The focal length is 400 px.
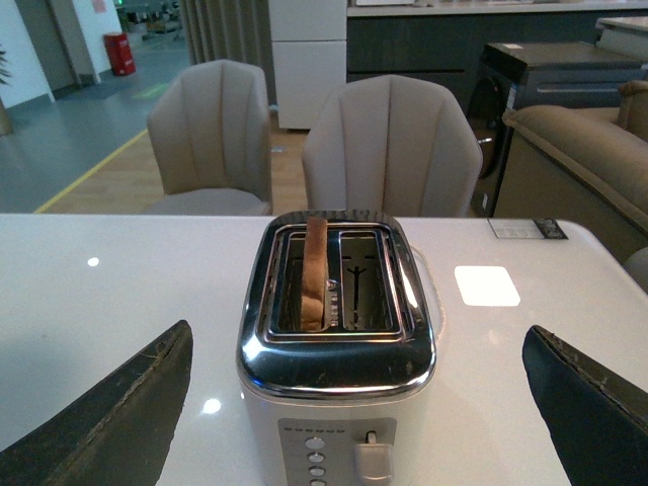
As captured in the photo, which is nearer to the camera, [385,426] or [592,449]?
[592,449]

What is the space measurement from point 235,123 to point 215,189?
0.299 m

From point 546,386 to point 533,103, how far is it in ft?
6.545

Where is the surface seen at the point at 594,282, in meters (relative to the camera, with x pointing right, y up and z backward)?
(0.445, -0.058, -0.657)

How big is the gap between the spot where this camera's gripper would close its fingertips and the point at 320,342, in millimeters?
208

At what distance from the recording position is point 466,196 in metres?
1.120

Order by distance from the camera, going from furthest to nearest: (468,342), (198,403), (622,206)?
(622,206)
(468,342)
(198,403)

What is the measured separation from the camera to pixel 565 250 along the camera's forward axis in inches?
28.87

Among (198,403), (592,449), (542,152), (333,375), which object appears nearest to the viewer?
(592,449)

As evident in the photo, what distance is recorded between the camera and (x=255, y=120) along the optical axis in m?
1.414

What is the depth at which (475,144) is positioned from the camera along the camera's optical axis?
1070mm

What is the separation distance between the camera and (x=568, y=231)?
2.584ft

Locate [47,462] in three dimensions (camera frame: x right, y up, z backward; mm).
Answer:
(-41, -32, -59)

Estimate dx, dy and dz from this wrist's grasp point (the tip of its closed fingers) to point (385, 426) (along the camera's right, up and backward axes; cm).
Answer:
(3.6, -10.6, -18.7)

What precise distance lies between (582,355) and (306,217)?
0.376 metres

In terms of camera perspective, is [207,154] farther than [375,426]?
Yes

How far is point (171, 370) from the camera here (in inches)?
3.39

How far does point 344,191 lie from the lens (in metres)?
1.193

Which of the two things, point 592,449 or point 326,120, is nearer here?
point 592,449

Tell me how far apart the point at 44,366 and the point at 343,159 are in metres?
0.868

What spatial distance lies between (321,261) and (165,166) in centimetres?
137.8

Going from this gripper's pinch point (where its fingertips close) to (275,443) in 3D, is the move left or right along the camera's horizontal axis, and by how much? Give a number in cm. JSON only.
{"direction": "left", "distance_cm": 4.4}

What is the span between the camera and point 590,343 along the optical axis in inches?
21.60

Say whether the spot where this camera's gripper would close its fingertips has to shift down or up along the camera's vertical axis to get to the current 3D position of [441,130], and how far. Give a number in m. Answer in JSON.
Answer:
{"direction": "up", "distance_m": 0.349}

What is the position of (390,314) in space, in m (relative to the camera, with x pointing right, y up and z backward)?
(0.054, -0.055, -0.332)

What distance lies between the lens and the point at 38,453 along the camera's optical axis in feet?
0.198
